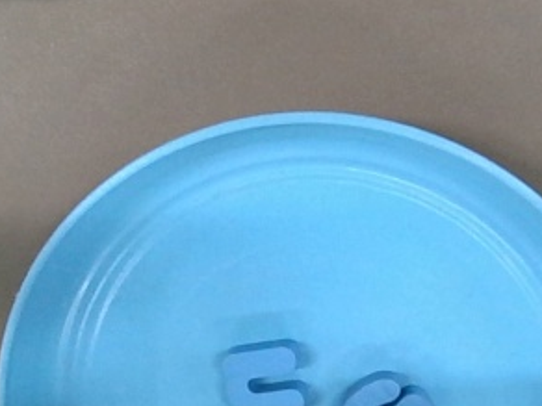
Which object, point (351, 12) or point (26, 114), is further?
point (26, 114)

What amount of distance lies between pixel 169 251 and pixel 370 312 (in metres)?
0.064

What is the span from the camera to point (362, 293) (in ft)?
0.714

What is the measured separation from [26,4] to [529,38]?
0.156m

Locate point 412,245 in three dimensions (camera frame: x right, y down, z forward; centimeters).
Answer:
(4.3, 1.3, 21.2)

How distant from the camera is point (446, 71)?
0.711 ft

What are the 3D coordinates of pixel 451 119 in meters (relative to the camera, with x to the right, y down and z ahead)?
(0.056, -0.025, 0.218)

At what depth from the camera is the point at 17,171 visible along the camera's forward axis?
24.3 cm

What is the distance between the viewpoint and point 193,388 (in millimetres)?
234

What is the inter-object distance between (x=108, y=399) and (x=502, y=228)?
0.135 m

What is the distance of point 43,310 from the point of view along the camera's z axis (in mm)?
223

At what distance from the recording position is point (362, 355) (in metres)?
0.221

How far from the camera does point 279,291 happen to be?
0.222 m

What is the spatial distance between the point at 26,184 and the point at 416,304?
5.22 inches

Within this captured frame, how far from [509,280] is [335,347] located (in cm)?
5.7

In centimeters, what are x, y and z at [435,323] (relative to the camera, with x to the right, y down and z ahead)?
(5.0, 3.7, 21.5)

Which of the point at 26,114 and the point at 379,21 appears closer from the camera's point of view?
the point at 379,21

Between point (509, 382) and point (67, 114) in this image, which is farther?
point (67, 114)

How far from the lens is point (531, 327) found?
20.6 centimetres

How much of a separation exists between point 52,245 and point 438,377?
0.123 metres

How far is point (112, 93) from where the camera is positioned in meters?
0.234
